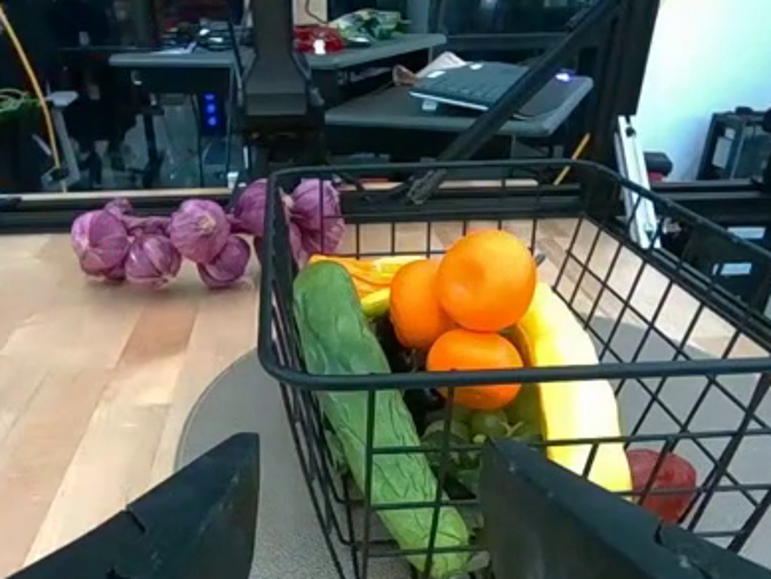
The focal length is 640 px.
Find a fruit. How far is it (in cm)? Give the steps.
Position in the image: (488, 270)
Endpoints: (486, 232), (486, 332)
Apparent span = 332 - 232 = 100 px
True span ~ 4.6 cm
Depth = focal length * true span / apparent span = 640 * 4.6 / 100 = 29.4 cm
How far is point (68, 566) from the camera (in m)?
0.062
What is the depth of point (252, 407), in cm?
40.3
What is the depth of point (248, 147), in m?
0.673
